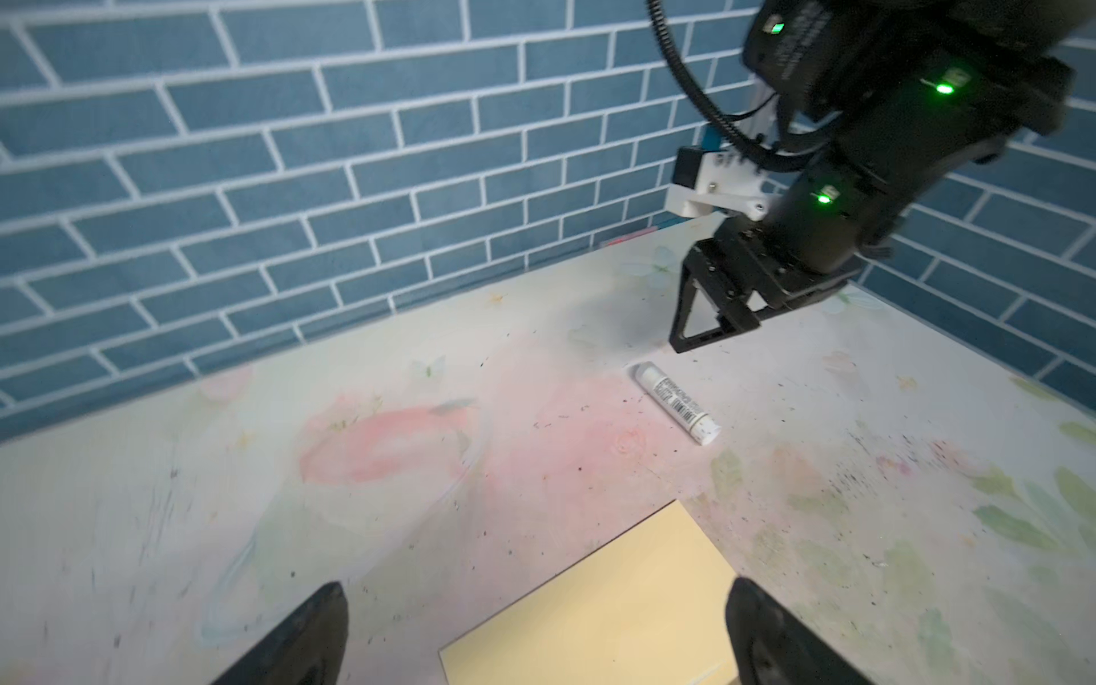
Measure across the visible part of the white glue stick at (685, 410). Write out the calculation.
True span: about 10.3 cm
Edges: (638, 365), (714, 438)
Apparent span = sqrt((714 - 638)^2 + (438 - 365)^2) = 105 px
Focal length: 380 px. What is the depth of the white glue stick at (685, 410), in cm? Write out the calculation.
Depth = focal length * true span / apparent span = 380 * 10.3 / 105 = 37.3 cm
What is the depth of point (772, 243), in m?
0.260
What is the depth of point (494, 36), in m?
0.412
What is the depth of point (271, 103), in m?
0.366
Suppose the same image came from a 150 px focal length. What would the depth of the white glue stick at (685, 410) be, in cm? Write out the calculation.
Depth = focal length * true span / apparent span = 150 * 10.3 / 105 = 14.7 cm
